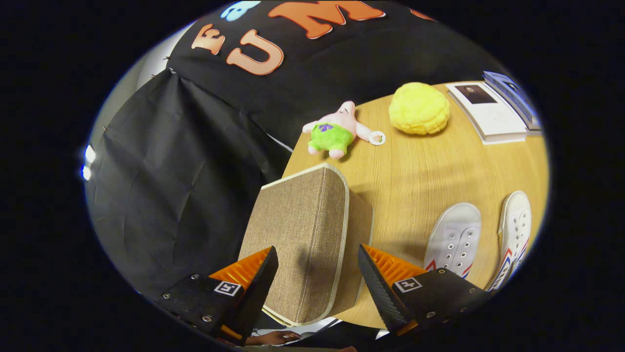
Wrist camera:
Where in the image can you see the table?
(429, 161)
